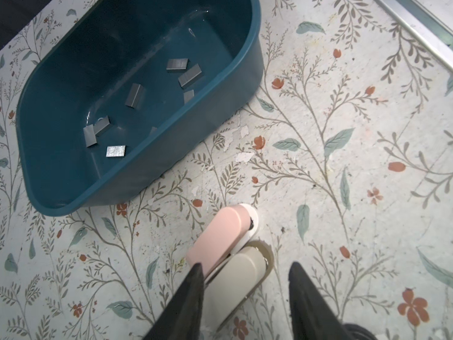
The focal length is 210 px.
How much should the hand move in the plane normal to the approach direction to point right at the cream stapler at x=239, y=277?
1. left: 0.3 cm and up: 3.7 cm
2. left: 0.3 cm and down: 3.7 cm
2
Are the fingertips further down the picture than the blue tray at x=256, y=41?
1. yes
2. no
1
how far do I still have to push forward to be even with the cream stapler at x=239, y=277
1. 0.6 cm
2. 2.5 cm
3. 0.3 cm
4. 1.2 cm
2
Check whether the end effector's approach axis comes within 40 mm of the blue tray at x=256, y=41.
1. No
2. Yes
1
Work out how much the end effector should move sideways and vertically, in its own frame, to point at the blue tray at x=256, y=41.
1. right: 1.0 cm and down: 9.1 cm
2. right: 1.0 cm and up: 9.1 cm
2
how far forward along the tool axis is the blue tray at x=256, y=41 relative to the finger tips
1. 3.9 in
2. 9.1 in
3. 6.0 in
1
